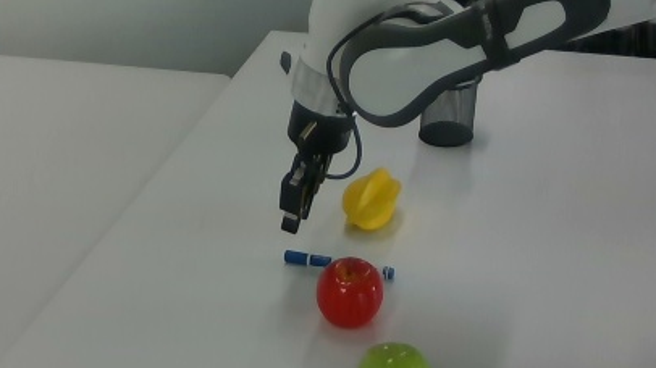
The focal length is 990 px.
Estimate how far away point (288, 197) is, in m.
1.161
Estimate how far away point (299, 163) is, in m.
1.153
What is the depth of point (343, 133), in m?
1.128
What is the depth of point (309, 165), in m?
1.147
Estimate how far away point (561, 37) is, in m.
0.875
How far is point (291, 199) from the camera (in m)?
1.160
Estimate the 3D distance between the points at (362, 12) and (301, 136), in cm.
16.7
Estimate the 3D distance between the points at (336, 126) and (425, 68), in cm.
20.0
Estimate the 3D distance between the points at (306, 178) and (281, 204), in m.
0.042
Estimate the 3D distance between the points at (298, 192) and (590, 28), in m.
0.381
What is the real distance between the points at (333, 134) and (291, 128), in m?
0.052
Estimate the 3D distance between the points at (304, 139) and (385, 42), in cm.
21.3
